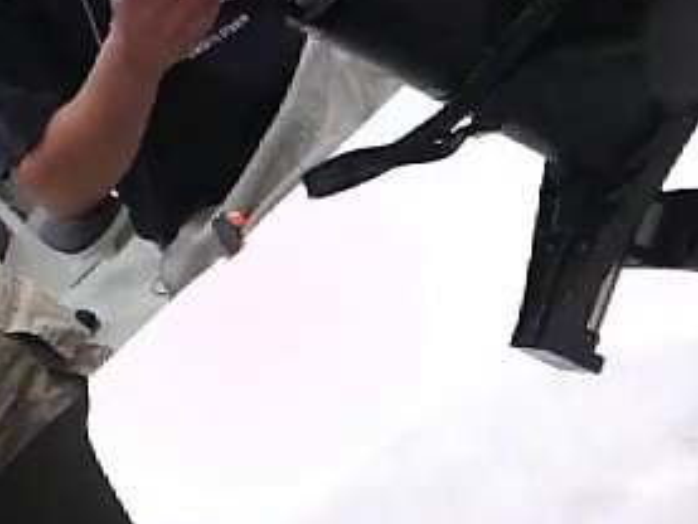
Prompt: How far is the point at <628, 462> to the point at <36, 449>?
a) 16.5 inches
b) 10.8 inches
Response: a

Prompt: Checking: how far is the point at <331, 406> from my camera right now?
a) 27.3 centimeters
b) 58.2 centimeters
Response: b

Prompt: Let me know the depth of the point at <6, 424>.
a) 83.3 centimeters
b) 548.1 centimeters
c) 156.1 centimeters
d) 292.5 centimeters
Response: a

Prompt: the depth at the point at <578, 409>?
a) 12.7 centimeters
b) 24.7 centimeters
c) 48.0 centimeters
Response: c

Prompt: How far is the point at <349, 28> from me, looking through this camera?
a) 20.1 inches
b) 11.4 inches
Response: b

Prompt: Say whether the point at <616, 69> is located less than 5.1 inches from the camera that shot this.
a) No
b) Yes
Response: a

